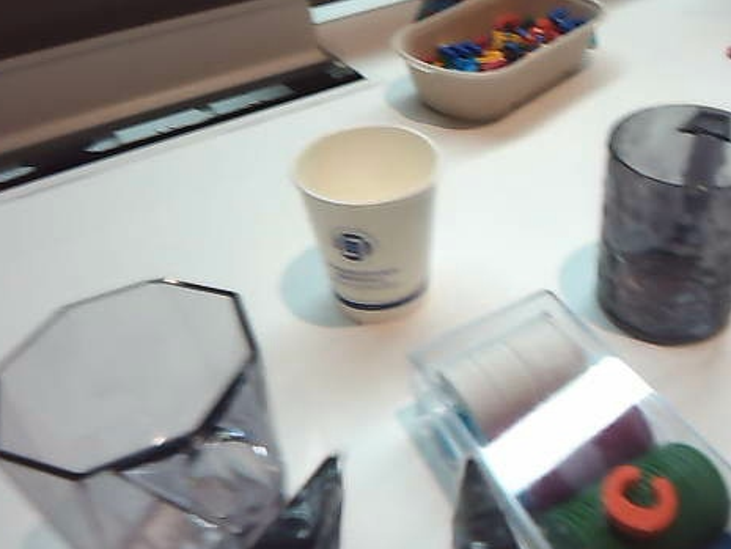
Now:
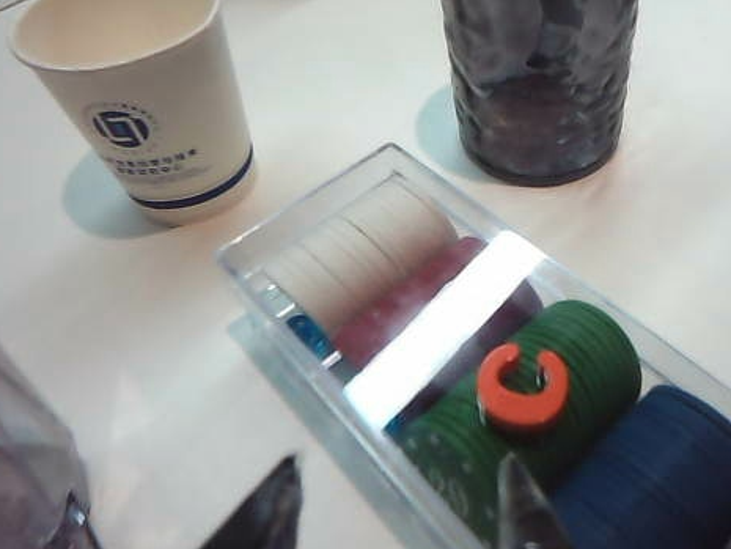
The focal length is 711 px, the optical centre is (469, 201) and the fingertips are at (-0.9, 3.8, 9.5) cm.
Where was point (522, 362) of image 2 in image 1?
[640, 484]
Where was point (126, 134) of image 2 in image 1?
[354, 251]
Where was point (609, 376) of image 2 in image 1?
[706, 509]
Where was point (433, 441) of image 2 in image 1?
[563, 530]
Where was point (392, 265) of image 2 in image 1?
[539, 386]
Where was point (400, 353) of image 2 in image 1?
[539, 454]
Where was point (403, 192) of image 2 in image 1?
[553, 331]
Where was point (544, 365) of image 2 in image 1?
[658, 490]
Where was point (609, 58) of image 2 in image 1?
out of view
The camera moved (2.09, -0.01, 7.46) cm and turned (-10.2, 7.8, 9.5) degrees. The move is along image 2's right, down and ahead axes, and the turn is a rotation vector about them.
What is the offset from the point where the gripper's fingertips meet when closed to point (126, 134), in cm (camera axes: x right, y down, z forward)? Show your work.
Match in image 1: (354, 251)
Lens distortion: small
Without the rotation = (354, 251) rotated by (10.2, -7.8, -9.5) degrees = (251, 151)
Disparity in x = 251 - 126 = 125 px
Pixels from centre = 251 - 469 = -218 px
Depth = (focal length · move right - pixels from centre · move ahead) / disparity = (711 · 2.09 - (-218) · 7.46) / 125 = (1485.99 - (-1626.28)) / 125 = 3112.27 / 125 = 24.9 cm
Right of the camera = (x - centre x) · depth / focal length = (126 - 469) · 24.9 / 711 = -12.0 cm
Down from the camera = (y - centre y) · depth / focal length = (134 - 201) · 24.9 / 711 = -2.3 cm
From the fingertips = (right, down, depth) - fingertips = (-12.0, -2.3, 24.9) - (-0.9, 3.8, 9.5) = (-11.1, -6.1, 15.4) cm
If I closed now, would that point be between the fingertips? no
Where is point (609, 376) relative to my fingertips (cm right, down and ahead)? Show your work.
Match in image 1: (706, 509)
Lens distortion: small
Without the rotation = (706, 509) rotated by (10.2, -7.8, -9.5) degrees = (626, 329)
Disparity in y = 329 - 376 = -47 px
Pixels from centre = 329 - 201 = 128 px
Depth = (focal length · move down - pixels from centre · move ahead) / disparity = (711 · (-0.01) - 128 · 7.46) / (-47) = (-7.11 - 954.88) / (-47) = -961.99 / (-47) = 20.5 cm
Right of the camera = (x - centre x) · depth / focal length = (609 - 469) · 20.5 / 711 = 4.0 cm
Down from the camera = (y - centre y) · depth / focal length = (376 - 201) · 20.5 / 711 = 5.0 cm
From the fingertips = (right, down, depth) - fingertips = (4.0, 5.0, 20.5) - (-0.9, 3.8, 9.5) = (4.9, 1.2, 11.0) cm
If I closed now, would that point be between the fingertips? no
